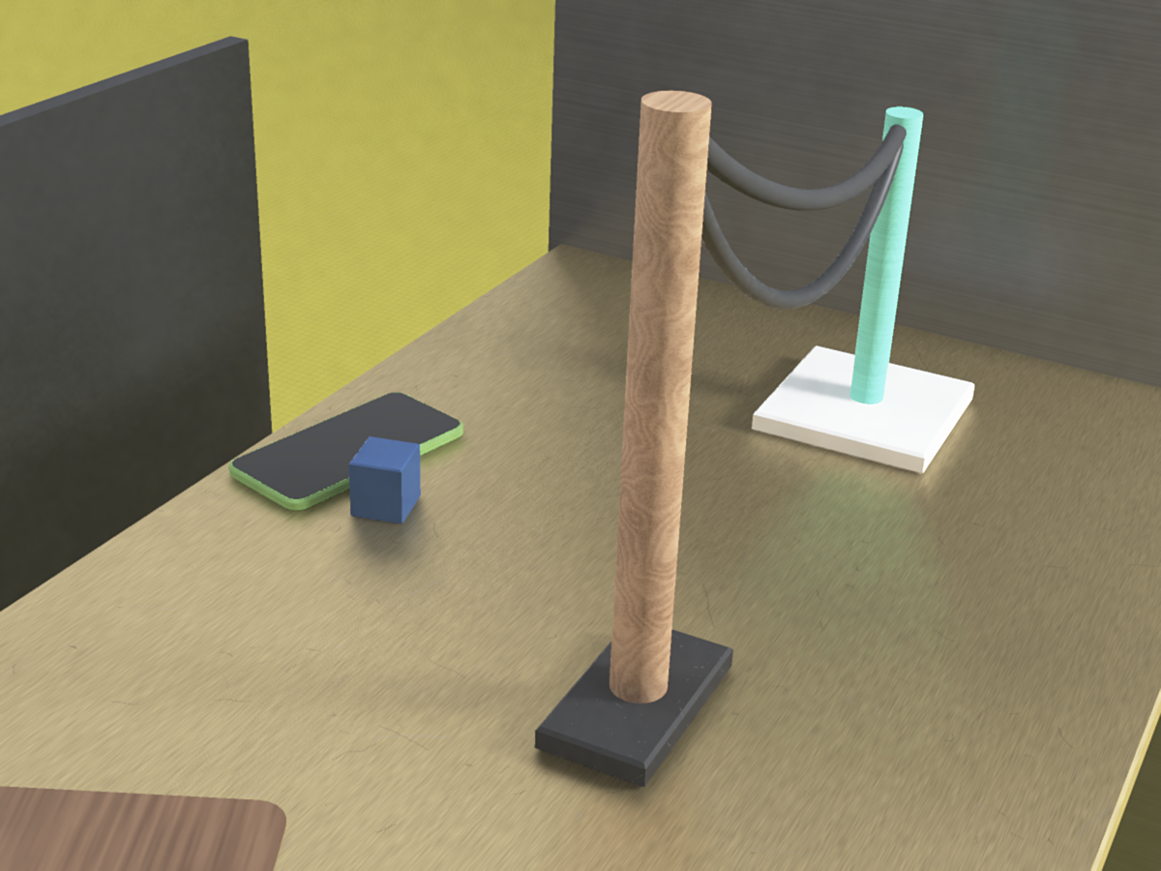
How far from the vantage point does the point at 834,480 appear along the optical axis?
1.07 metres

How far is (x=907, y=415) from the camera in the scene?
3.664ft

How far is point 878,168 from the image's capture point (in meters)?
1.00

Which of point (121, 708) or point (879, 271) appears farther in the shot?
point (879, 271)

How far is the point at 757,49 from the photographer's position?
1.24 meters

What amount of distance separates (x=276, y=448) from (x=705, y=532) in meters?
0.28

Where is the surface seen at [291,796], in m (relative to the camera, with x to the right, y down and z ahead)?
(-0.137, 0.171, 0.785)

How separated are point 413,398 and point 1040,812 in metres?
0.52

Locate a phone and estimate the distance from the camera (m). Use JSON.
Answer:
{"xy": [333, 443], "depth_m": 1.069}

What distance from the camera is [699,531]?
100.6 centimetres

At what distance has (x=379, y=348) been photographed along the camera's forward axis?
8.732 feet

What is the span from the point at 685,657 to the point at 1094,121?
1.733 ft

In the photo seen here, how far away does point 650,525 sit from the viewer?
78.2cm

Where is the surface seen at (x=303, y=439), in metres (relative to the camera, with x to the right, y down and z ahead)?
(-0.179, 0.003, 1.072)

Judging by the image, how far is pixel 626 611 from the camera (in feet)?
2.65

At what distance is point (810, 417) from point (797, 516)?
106 millimetres

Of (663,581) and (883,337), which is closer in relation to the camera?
(663,581)

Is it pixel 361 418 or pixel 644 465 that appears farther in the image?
pixel 361 418
